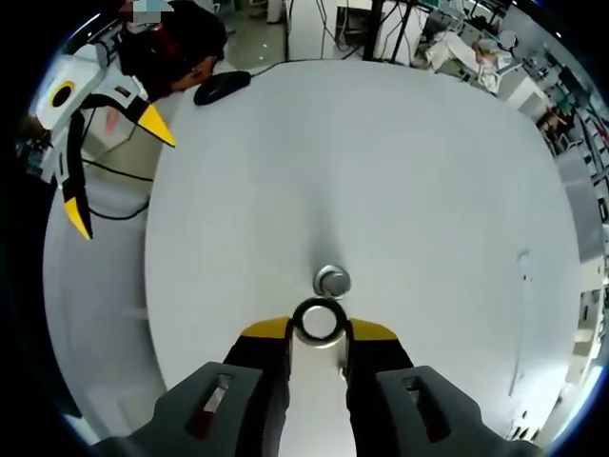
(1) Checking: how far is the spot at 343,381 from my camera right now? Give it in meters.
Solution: 0.174 meters
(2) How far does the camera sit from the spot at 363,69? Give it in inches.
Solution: 11.7 inches
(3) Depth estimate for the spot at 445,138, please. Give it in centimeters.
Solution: 25.5 centimeters
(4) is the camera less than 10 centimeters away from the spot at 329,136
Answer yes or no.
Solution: No
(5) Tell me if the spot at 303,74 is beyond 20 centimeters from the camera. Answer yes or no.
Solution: Yes
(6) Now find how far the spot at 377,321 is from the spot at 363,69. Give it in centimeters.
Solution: 43.6 centimeters
